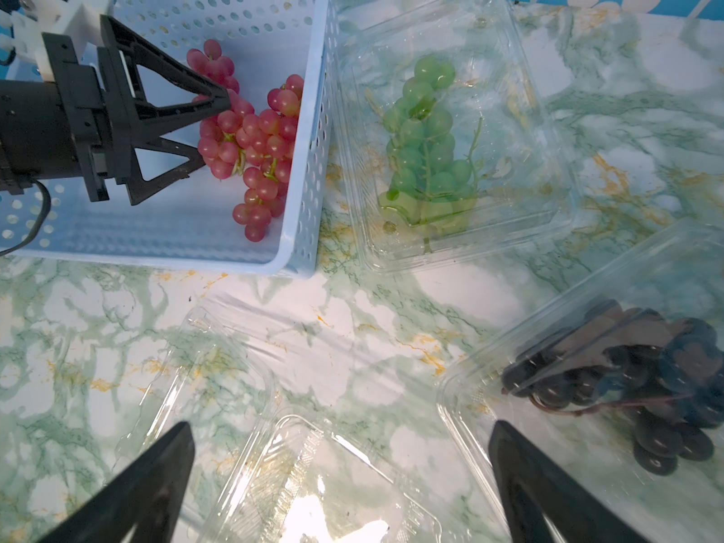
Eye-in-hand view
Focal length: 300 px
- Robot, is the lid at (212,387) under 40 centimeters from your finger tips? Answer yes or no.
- Yes
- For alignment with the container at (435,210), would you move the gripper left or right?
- Right
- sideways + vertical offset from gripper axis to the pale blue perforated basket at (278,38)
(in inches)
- Left: 2.4 inches and up: 5.7 inches
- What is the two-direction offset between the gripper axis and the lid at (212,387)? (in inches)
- Left: 4.3 inches and down: 4.8 inches
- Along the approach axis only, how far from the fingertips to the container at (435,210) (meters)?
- 0.158 meters
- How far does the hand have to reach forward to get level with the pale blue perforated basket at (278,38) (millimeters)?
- 320 millimeters
